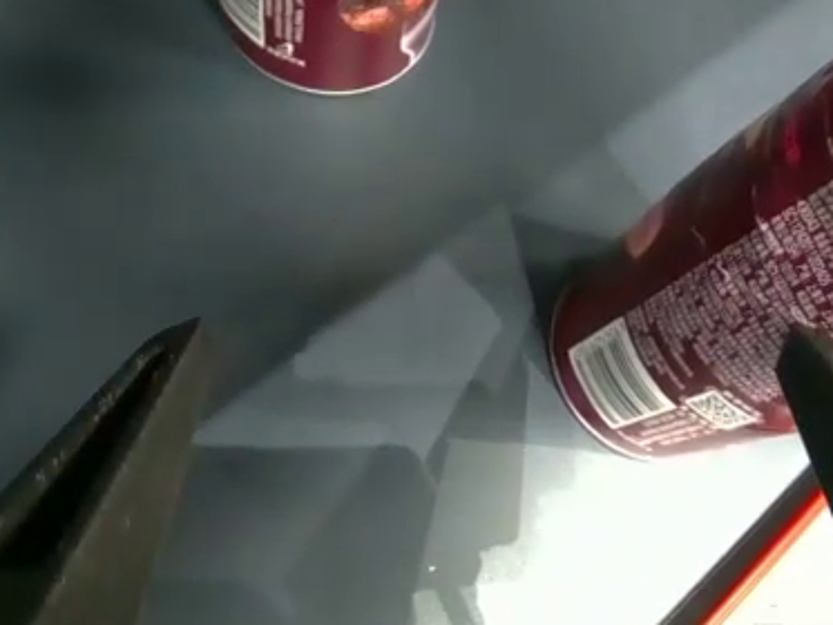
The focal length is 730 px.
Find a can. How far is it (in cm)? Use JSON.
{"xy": [331, 34], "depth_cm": 18.7}
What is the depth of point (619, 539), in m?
0.207
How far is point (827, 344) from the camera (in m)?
0.115
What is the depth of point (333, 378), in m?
0.199
